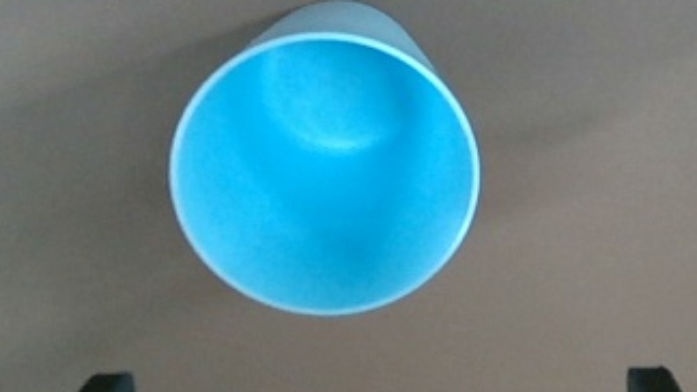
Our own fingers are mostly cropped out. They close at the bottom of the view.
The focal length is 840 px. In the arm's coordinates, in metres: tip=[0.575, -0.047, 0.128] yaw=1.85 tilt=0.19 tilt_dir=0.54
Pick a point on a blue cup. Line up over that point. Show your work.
Blue cup: pixel (328, 169)
Where the gripper would land: (385, 165)
Gap right in the picture ≈ -0.019 m
Gap up in the picture ≈ -0.006 m
Picture right, in the arm's axes = (cos(yaw), sin(yaw)) = (cos(1.85), sin(1.85)) = (-0.276, 0.961)
Picture up, in the arm's axes = (-sin(yaw), cos(yaw)) = (-0.961, -0.276)
Move = gap right × picture right + gap up × picture up = -0.019 × (-0.276, 0.961) + (-0.006) × (-0.961, -0.276) = (0.011, -0.017) m
New position = tip + move = (0.575, -0.047) + (0.011, -0.017) = (0.586, -0.064) m
Length of the move = √(0.011² + (-0.017)²) = 0.02025 m
Already lined up (within 0.02 m)? 0.02025 ≥ 0.02, so no
